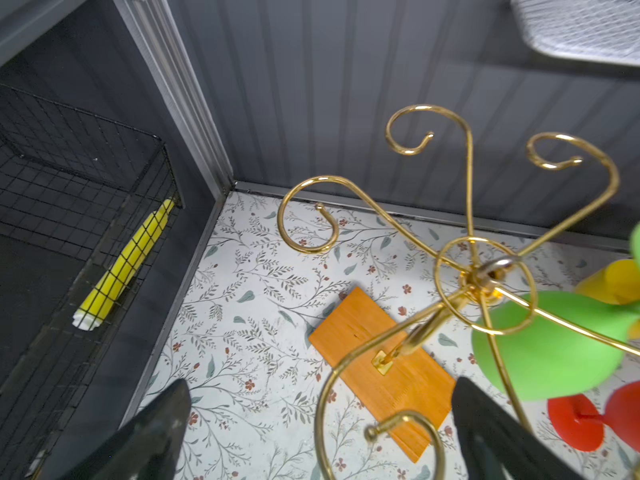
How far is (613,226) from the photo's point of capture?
1.744ft

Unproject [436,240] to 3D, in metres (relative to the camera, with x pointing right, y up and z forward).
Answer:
(0.233, 0.000, 0.537)

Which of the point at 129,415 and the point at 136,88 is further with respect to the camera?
the point at 129,415

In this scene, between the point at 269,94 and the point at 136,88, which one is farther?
the point at 269,94

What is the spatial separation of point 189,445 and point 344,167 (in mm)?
503

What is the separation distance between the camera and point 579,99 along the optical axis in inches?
14.11

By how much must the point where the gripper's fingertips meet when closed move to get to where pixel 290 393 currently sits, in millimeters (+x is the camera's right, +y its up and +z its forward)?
(-45, -171, 322)

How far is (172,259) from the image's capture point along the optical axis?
0.505 meters

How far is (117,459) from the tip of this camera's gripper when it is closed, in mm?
56

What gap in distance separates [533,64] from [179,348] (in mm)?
632

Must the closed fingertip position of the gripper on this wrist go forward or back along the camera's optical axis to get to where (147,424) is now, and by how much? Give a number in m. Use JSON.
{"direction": "back", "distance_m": 0.021}

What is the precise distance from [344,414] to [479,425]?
1.243 ft

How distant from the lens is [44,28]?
24.4cm

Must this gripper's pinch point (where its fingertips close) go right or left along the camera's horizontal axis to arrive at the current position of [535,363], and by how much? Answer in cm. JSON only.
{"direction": "right", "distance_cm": 16.8}

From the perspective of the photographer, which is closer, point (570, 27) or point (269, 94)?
point (570, 27)

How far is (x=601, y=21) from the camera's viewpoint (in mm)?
217

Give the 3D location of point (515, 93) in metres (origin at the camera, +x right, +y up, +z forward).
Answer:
(0.269, 0.188, 0.369)

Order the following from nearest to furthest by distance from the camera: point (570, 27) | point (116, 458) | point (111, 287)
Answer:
point (116, 458) → point (111, 287) → point (570, 27)

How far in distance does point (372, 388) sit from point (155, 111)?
51.7 centimetres

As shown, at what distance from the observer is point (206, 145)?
0.526 m

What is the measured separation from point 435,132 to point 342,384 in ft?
1.334

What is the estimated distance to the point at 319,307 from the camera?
1.568ft

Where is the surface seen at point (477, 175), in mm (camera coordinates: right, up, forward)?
(291, 111, 497)

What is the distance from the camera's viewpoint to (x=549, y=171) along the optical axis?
0.458m

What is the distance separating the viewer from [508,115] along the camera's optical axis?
1.293 ft

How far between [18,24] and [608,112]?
66.0 cm

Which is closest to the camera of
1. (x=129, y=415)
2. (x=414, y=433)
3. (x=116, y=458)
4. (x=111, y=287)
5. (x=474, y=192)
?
(x=116, y=458)
